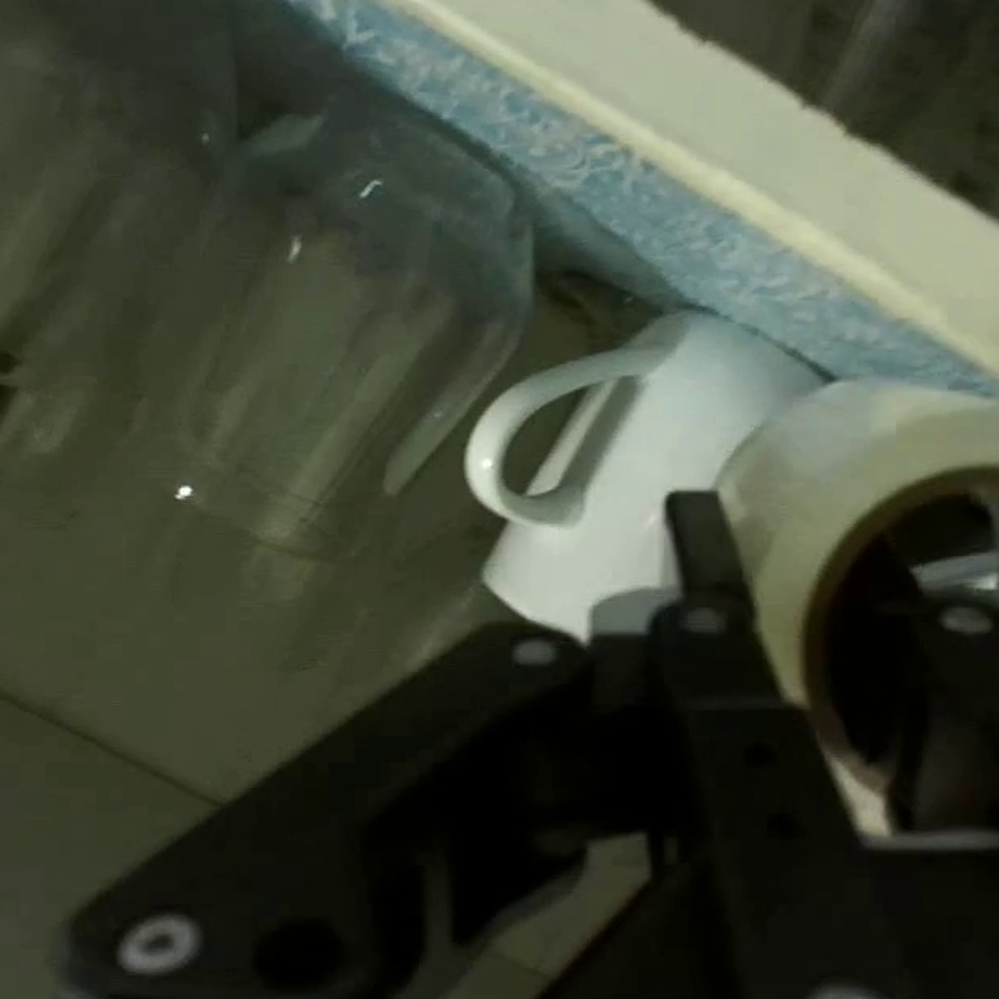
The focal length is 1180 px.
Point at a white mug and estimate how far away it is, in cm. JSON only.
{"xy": [696, 381], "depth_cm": 32.0}
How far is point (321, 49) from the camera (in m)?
0.284
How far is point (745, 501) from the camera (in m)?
0.161
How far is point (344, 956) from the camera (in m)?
0.085
